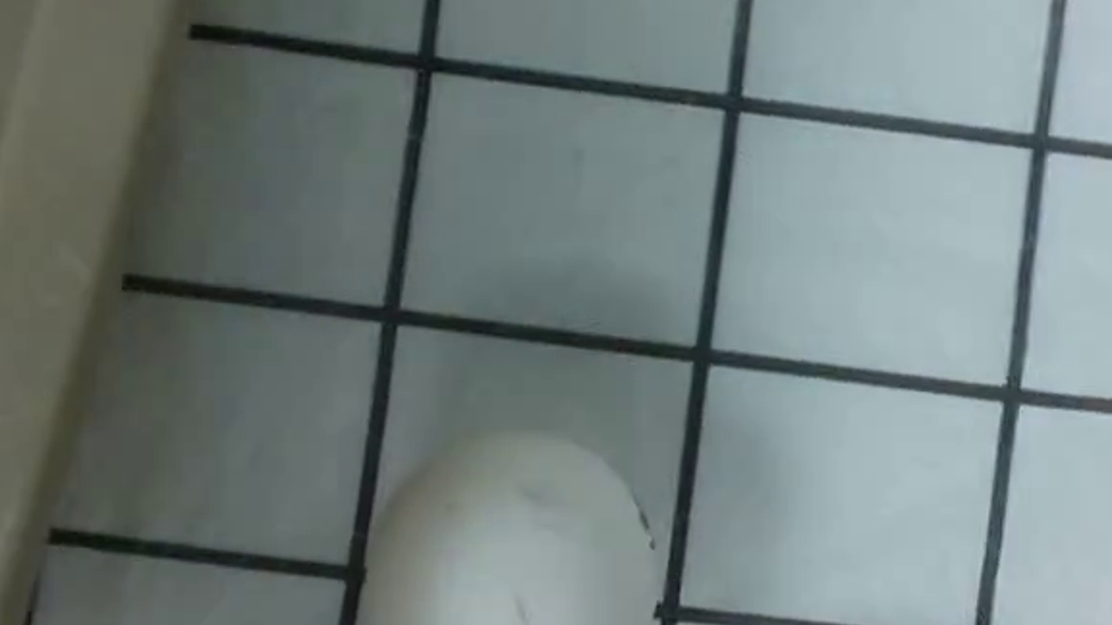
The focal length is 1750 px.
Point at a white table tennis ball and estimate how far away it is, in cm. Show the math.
Location: (508, 541)
Edges: (367, 577), (659, 577)
Apparent span = 659 - 367 = 292 px
Physical span ≈ 3.9 cm
Depth = focal length * physical span / apparent span = 1750 * 3.9 / 292 = 23.4 cm
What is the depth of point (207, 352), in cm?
26.4
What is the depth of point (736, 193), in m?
0.266
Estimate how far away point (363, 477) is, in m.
0.263
